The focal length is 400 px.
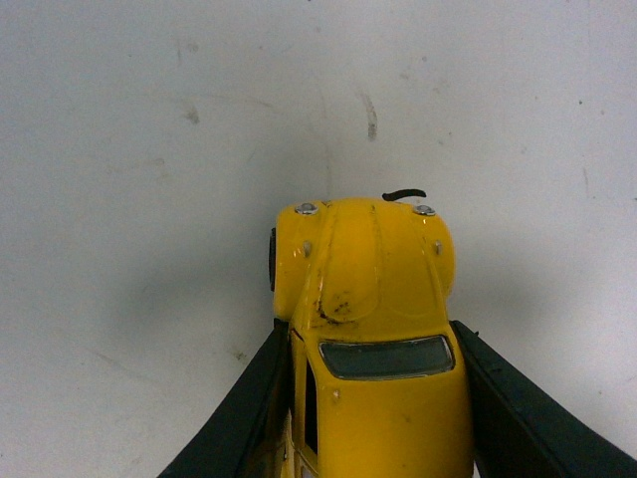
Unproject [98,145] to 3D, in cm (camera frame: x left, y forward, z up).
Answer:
(5.9, 10.6, 2.6)

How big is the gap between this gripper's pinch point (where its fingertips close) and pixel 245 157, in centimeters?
5.7

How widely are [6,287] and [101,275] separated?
2.2 centimetres

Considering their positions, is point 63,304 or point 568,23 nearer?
point 63,304

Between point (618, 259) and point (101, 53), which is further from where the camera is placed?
point (618, 259)

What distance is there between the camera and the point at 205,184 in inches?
4.36

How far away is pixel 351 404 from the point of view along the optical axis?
2.88 inches

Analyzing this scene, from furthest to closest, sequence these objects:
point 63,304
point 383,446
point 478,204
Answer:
point 478,204 > point 63,304 > point 383,446

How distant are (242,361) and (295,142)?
0.212 feet

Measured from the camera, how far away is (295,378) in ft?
0.273

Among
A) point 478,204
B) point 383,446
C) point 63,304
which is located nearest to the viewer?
point 383,446

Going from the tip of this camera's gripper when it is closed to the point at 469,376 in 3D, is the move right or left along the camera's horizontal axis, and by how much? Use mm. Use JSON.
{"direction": "right", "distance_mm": 23}

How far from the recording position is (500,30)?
13.9 cm

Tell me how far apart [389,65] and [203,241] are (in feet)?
0.267

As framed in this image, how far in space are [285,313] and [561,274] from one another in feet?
0.344

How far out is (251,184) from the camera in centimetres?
11.4

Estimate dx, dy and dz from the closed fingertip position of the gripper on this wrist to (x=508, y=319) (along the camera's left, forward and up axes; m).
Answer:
(-0.055, 0.031, -0.003)

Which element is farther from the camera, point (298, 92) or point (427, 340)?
point (298, 92)

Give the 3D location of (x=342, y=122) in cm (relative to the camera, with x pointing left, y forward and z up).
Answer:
(-0.7, 12.2, 3.7)

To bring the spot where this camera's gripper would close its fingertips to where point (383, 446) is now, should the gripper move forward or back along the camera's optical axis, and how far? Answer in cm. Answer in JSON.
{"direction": "back", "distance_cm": 2.8}

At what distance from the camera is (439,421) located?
7.6cm

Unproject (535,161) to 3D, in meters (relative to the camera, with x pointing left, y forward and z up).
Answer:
(-0.077, 0.139, 0.029)

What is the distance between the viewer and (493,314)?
0.428ft

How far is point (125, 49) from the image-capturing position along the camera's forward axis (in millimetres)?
110

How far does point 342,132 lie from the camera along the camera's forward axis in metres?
0.122

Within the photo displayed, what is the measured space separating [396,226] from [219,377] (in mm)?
62
